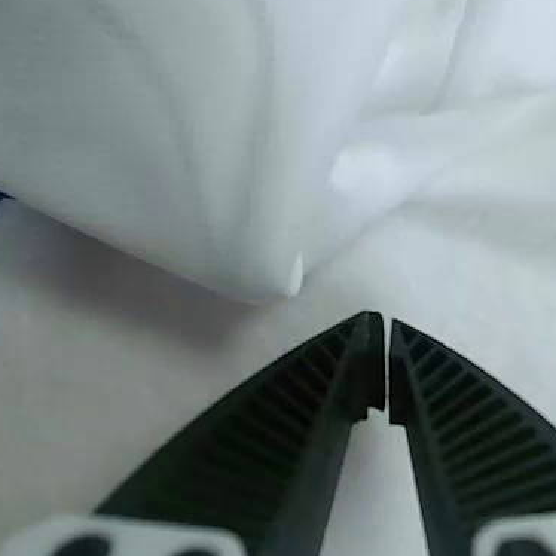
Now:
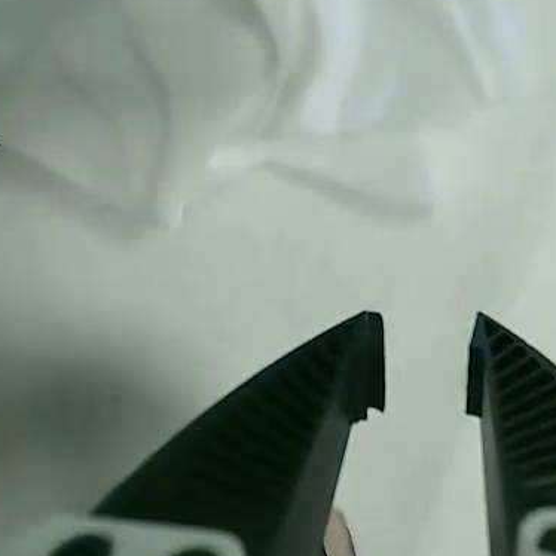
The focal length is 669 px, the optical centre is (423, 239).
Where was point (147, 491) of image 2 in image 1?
on the gripper
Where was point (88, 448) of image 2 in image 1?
out of view
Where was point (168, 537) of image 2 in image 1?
on the gripper
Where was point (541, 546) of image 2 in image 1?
on the gripper
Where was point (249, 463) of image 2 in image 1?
on the gripper
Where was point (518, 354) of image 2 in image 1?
on the gripper
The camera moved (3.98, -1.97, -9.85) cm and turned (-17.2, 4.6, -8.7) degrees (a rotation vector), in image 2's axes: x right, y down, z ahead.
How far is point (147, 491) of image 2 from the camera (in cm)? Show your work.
Match in image 1: it moves with the camera, so can't triangulate
Estimated depth: about 8.6 cm
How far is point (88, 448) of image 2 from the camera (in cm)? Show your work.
Match in image 1: out of view, so can't triangulate
Estimated depth: about 24.1 cm
